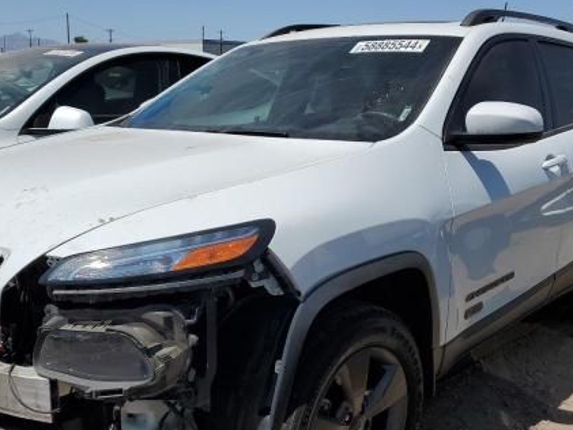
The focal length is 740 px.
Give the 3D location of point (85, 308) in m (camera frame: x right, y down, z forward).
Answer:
(-0.55, 0.25, 1.99)

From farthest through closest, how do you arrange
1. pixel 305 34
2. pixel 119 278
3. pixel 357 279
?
pixel 305 34 > pixel 357 279 > pixel 119 278

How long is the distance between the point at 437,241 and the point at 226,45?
23.8m

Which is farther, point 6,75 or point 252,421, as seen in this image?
point 6,75

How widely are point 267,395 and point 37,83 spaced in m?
3.75

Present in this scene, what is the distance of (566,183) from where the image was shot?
365cm

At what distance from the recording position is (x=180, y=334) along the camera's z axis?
6.41 ft

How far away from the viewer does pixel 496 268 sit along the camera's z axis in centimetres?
310

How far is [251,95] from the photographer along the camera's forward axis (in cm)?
346

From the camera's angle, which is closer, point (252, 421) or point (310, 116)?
point (252, 421)

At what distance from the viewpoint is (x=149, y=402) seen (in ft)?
6.46

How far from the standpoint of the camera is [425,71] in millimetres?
3115

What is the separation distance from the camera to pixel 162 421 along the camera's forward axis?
1983 mm

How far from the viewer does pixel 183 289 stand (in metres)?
1.93

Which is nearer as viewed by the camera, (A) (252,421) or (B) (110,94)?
(A) (252,421)

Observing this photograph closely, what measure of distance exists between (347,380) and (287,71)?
1.63m

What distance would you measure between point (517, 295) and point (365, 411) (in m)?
1.22

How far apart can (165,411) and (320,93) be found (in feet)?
5.55

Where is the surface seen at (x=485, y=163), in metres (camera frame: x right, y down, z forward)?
(0.80, -0.20, 3.04)

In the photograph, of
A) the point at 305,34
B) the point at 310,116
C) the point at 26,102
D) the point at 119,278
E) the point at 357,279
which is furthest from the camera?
the point at 26,102

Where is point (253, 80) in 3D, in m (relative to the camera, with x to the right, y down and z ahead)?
(-0.16, -0.64, 3.58)

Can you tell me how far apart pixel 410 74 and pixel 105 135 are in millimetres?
1379

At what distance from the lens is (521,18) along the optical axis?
396 centimetres
